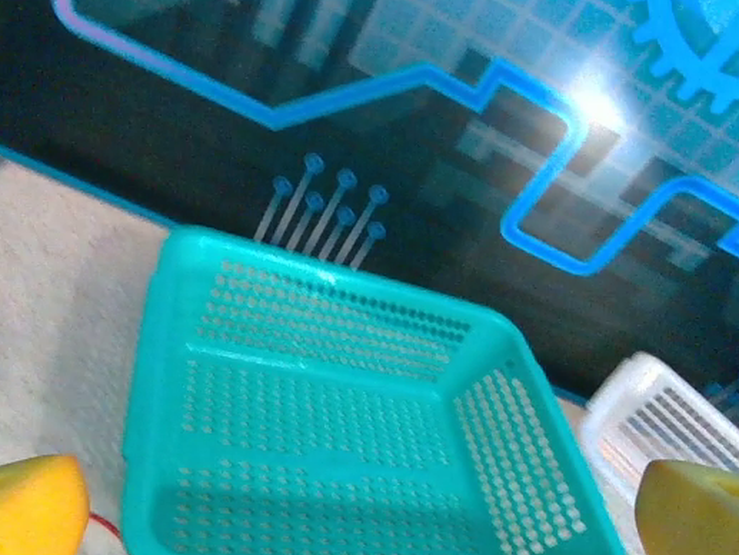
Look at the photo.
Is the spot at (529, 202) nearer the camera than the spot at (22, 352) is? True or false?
False.

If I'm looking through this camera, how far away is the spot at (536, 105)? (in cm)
Approximately 52.0 centimeters.

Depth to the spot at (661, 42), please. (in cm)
Approximately 48.5 centimeters.

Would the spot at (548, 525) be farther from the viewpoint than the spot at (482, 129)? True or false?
False.

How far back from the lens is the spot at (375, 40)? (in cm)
Approximately 49.0 centimeters.

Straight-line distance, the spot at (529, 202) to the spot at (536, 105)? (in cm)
Approximately 10.2 centimeters.

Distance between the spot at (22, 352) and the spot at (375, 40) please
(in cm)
Approximately 38.2 centimeters.

